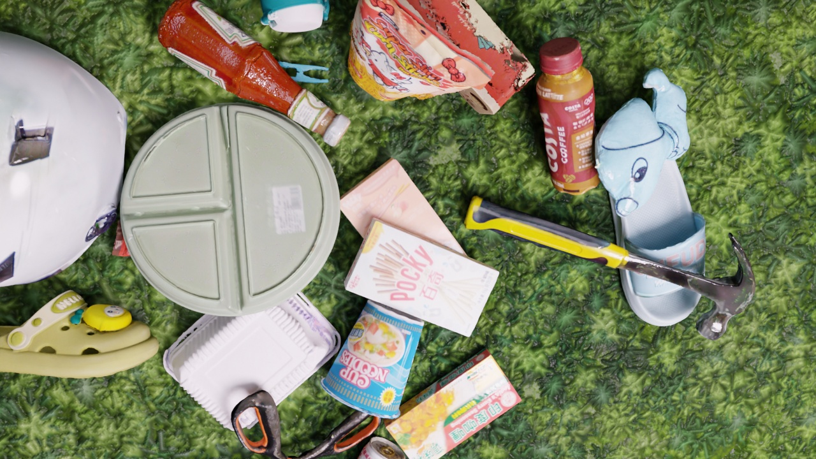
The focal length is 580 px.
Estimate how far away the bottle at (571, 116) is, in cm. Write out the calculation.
Edge pixels: (558, 37), (578, 194)
Real size across the view ≈ 17.0 cm
Size in the image = √((578 − 558)² + (194 − 37)²) = 158 px
Depth = focal length × real size ÷ size in the image = 580 × 17.0 ÷ 158 = 62.4 cm
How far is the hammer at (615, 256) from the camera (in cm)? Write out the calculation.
Edge pixels: (475, 195), (734, 315)
Real size across the view ≈ 32.2 cm
Size in the image = √((734 − 475)² + (315 − 195)²) = 285 px
Depth = focal length × real size ÷ size in the image = 580 × 32.2 ÷ 285 = 65.5 cm
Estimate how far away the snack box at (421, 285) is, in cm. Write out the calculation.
Edge pixels: (356, 254), (484, 306)
Real size across the view ≈ 15.6 cm
Size in the image = √((484 − 356)² + (306 − 254)²) = 138 px
Depth = focal length × real size ÷ size in the image = 580 × 15.6 ÷ 138 = 65.6 cm
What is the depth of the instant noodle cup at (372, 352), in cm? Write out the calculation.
Edge pixels: (394, 311), (355, 409)
Real size across the view ≈ 12.0 cm
Size in the image = √((394 − 355)² + (409 − 311)²) = 105 px
Depth = focal length × real size ÷ size in the image = 580 × 12.0 ÷ 105 = 66.3 cm
